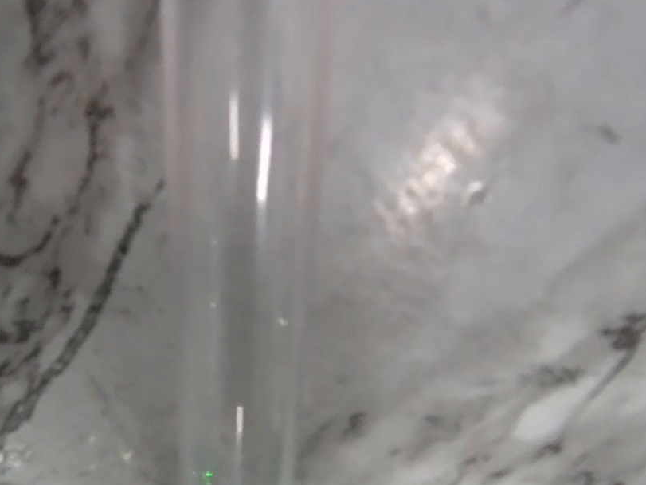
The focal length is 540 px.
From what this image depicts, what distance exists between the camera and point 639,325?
2.95 inches

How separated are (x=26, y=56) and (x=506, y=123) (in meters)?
0.05

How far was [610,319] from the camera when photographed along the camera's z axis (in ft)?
0.24

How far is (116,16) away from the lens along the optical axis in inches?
1.95

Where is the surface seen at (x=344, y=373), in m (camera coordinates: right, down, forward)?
(0.002, 0.016, 0.071)

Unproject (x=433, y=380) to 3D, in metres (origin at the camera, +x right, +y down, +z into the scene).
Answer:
(0.014, 0.017, 0.074)

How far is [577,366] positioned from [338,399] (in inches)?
1.23

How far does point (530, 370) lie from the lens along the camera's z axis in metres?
0.07

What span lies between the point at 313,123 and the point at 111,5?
22 mm

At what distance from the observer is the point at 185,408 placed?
0.226ft

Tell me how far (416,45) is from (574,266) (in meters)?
0.03

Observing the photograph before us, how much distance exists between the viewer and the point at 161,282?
61 millimetres

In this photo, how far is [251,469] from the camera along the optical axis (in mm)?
75

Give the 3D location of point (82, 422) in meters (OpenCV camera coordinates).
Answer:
(-0.034, 0.023, 0.067)

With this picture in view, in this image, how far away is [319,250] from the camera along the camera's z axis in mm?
63

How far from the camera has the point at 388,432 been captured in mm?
76
